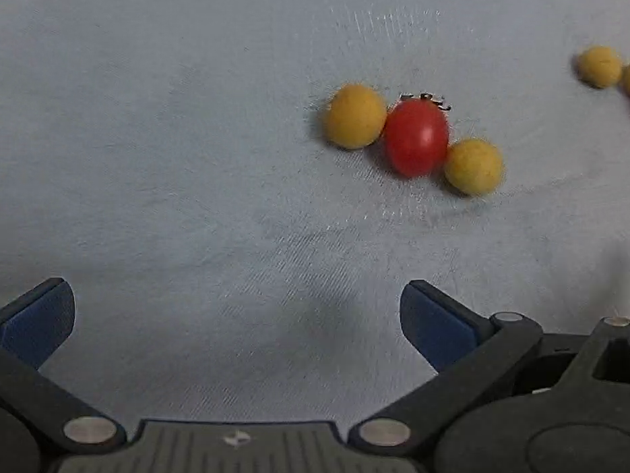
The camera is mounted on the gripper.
need width of the yellow-green fruit located at (354,118)
A) 2.5 cm
B) 1.3 cm
-> A)
distance from camera to the red tomato?
A) 33.1 cm
B) 19.6 cm
C) 11.7 cm
-> B)
